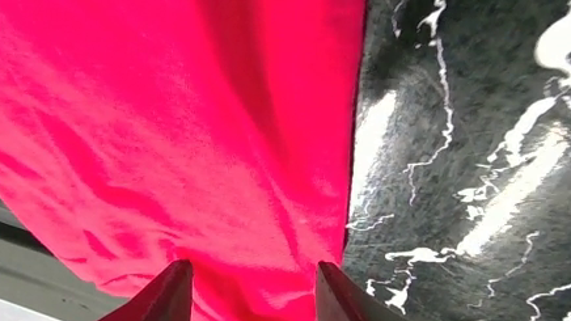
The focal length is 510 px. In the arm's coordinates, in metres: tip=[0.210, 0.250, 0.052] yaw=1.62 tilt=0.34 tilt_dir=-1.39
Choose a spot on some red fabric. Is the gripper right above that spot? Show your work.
Red fabric: at (135, 54)
Where the gripper would land: (287, 184)
Gap right in the image ≈ -0.047 m
Gap up in the image ≈ 0.040 m
Image right, in the arm's axes = (cos(yaw), sin(yaw)) = (cos(1.62), sin(1.62)) = (-0.049, 0.999)
Image up, in the arm's axes = (-sin(yaw), cos(yaw)) = (-0.999, -0.049)
Move = gap right × image right + gap up × image up = -0.047 × (-0.049, 0.999) + 0.040 × (-0.999, -0.049) = (-0.038, -0.049) m
Target = tip + move = (0.210, 0.250) + (-0.038, -0.049) = (0.172, 0.201) m
Length of the move = √((-0.038)² + (-0.049)²) = 0.062 m
Lined up (within 0.02 m)? 0.062 ≥ 0.02, so no
